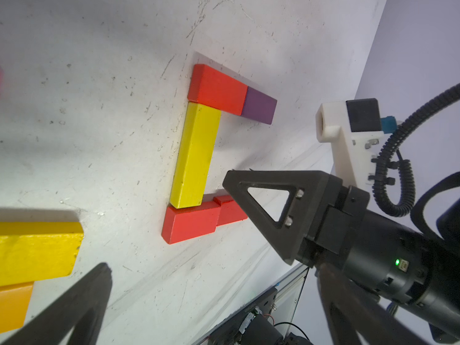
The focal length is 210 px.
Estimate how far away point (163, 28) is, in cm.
15.2
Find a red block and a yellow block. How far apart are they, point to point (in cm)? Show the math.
Red block: at (216, 91), depth: about 18.2 cm
Yellow block: at (202, 119), depth: about 18.0 cm
Difference across the image: about 2.6 cm
Depth difference = 18.2 - 18.0 = 0.2 cm
Total distance = sqrt(difference across the image^2 + depth difference^2) = sqrt(2.6^2 + 0.2^2) = 2.6 cm
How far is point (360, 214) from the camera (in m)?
0.143
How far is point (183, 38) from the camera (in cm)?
16.4
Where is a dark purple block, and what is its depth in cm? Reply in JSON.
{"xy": [257, 109], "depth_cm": 22.9}
